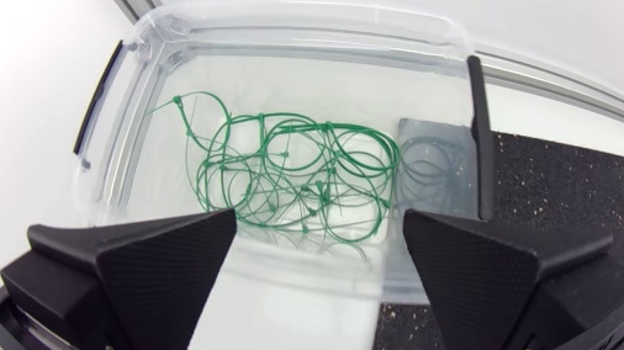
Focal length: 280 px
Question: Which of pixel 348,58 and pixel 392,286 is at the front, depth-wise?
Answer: pixel 392,286

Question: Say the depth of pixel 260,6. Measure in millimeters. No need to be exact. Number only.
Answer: 325

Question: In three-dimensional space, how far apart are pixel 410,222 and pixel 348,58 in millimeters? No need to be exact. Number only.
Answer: 313

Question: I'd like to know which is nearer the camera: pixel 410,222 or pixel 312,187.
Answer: pixel 410,222

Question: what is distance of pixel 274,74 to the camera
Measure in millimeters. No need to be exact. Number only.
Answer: 367

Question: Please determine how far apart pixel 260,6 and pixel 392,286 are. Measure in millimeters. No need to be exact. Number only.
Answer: 385

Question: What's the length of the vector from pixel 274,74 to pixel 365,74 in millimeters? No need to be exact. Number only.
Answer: 126

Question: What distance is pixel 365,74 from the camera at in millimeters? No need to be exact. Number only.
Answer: 357

